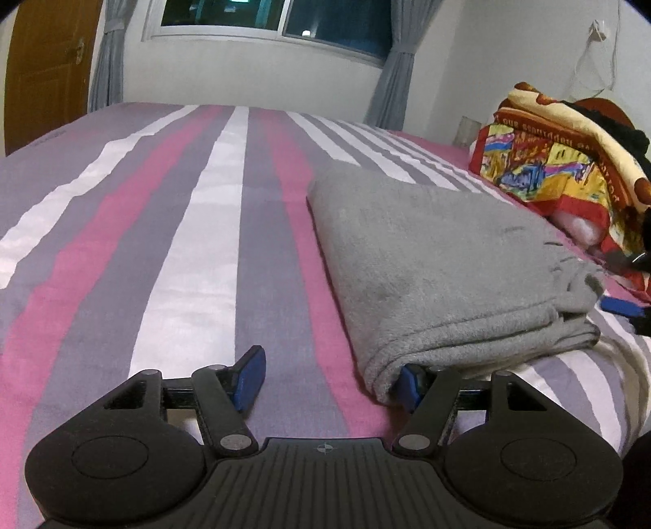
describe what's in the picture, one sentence A black two-jaw gripper with blue tips is in front of a folded grey blanket on a striped bed, with a colourful patterned pile of fabric on the right and a curtained window behind.
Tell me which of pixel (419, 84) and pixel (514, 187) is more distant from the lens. Pixel (419, 84)
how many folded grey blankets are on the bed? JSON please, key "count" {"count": 1}
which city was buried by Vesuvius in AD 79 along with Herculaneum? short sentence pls Pompeii was buried along with Herculaneum.
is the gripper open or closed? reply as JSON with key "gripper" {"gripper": "open"}
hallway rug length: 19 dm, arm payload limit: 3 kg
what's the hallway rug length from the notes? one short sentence The hallway rug is 19 dm long.
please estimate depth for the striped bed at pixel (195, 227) Approx. 0.237 m
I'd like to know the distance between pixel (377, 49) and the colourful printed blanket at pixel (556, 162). Approx. 1.664 m
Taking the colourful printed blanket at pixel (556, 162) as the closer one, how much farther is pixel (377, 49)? Approx. 1.024 m
